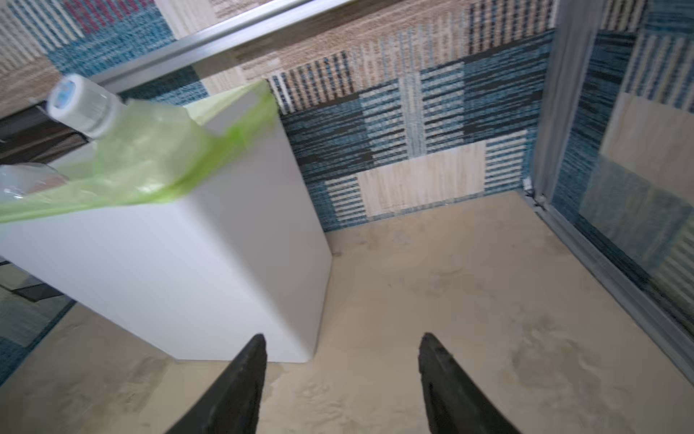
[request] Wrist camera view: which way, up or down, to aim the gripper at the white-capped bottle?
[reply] up
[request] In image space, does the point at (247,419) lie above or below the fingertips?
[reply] below
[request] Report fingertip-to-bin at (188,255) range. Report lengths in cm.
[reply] 18.6
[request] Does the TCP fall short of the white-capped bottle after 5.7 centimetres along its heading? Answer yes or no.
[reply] yes
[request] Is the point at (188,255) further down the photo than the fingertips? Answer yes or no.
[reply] no
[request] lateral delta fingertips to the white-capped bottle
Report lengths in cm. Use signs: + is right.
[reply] -15.6
